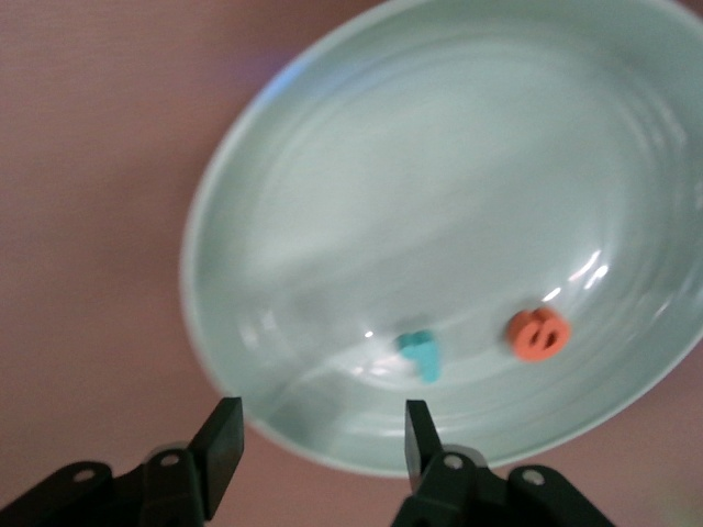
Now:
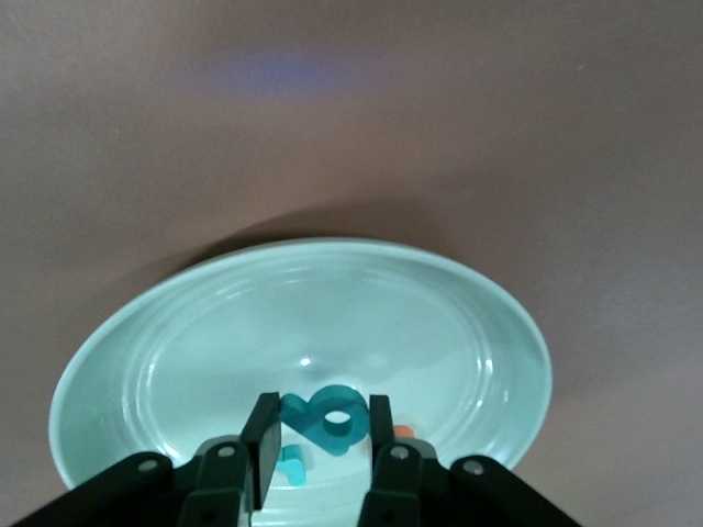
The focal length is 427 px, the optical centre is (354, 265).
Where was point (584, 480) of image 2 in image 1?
out of view
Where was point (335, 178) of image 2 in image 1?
out of view
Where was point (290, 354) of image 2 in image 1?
[433, 197]
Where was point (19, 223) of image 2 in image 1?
[148, 15]
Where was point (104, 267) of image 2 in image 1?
[235, 77]
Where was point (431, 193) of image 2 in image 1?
out of view
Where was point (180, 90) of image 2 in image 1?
out of view
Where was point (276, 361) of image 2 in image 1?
[416, 208]
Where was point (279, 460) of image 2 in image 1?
[411, 346]
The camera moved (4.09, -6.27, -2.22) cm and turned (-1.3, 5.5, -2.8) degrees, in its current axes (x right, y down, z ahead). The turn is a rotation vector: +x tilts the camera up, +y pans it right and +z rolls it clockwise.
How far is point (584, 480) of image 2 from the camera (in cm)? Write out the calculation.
Same point in image 1: out of view, so can't triangulate
Depth ≈ 27.9 cm
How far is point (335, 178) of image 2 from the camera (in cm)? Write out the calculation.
Same point in image 1: out of view, so can't triangulate
Depth ≈ 14.0 cm
